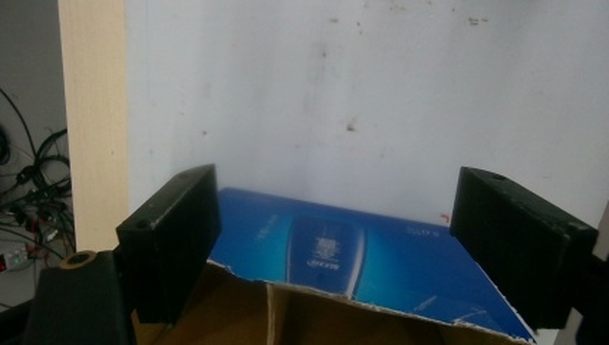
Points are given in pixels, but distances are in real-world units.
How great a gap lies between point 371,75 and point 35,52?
127.1cm

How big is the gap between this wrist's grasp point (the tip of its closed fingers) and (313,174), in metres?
0.218

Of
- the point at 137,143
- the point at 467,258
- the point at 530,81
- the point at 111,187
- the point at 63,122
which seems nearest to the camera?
the point at 467,258

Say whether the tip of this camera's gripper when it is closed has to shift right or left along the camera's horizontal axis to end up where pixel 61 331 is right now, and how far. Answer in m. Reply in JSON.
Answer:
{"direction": "left", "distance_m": 0.048}

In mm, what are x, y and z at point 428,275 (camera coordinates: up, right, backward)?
(-72, 88, -220)

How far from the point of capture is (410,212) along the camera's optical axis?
0.327 m

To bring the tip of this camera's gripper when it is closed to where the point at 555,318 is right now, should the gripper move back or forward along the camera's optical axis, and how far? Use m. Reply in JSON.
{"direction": "back", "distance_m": 0.043}

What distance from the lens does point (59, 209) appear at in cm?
114.0

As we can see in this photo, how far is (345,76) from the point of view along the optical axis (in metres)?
0.305

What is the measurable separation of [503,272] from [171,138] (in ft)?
1.102

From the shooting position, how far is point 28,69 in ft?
3.494

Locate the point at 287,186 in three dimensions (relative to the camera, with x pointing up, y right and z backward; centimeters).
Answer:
(-1.4, -1.8, -33.9)

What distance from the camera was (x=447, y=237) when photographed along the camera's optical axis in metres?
0.294

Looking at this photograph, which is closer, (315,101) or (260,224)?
(260,224)

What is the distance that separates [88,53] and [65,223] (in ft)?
3.540

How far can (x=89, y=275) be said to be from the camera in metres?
0.062

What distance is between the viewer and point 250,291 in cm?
32.7

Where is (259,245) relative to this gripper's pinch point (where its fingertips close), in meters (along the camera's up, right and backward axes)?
(-0.045, -0.043, -0.113)

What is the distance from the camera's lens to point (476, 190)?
0.092 meters

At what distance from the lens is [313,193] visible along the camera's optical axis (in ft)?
1.103

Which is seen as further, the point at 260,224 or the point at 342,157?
the point at 342,157

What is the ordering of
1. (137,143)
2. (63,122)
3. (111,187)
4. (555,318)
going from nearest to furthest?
(555,318), (137,143), (111,187), (63,122)

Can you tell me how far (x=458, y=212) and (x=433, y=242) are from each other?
192 mm

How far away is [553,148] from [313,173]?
0.762ft

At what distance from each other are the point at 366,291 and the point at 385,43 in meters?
0.223

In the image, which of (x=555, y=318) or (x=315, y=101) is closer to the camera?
(x=555, y=318)

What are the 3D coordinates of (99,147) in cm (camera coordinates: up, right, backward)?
(3.1, -24.9, -37.6)
